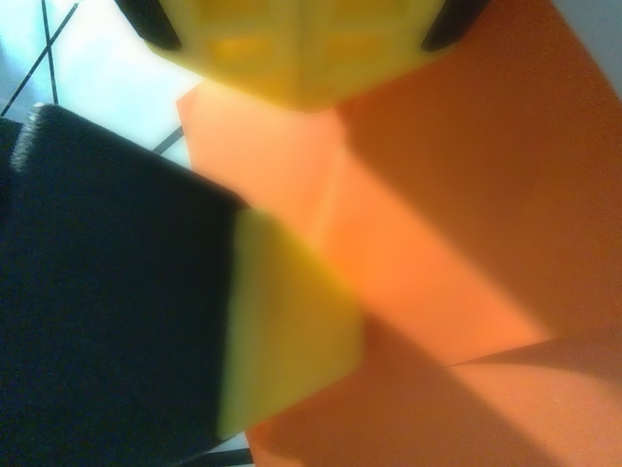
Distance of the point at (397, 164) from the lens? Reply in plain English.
Estimated at 8.3cm.

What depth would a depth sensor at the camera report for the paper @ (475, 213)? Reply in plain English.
Around 7.3cm.

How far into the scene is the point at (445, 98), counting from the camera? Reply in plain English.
Maybe 7.8cm.

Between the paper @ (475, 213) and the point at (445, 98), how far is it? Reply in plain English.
It's about 2.5cm.

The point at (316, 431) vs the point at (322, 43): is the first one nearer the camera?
no

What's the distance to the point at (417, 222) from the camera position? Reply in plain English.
Around 8.0cm.

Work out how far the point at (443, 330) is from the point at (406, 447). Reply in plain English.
~2.5cm

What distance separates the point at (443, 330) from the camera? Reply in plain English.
Roughly 7.5cm from the viewpoint.

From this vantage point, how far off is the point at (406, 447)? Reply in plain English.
Around 7.8cm.

